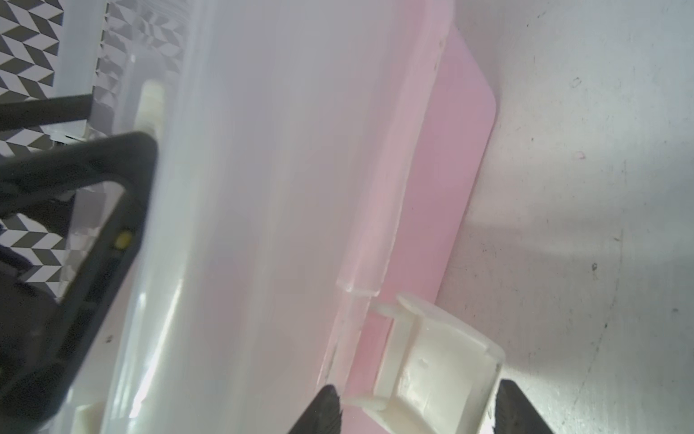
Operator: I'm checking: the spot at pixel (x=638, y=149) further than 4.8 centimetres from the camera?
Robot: yes
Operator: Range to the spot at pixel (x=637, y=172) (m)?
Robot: Depth: 0.108 metres.
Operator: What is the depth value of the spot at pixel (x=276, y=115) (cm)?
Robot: Somewhere near 7.3 centimetres.
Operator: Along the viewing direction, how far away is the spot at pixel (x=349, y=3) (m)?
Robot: It's 0.073 metres away.
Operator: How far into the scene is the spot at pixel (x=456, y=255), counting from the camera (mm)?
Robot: 156 millimetres from the camera.
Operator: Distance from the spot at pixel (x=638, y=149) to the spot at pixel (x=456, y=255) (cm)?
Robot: Somewhere around 8.7 centimetres.
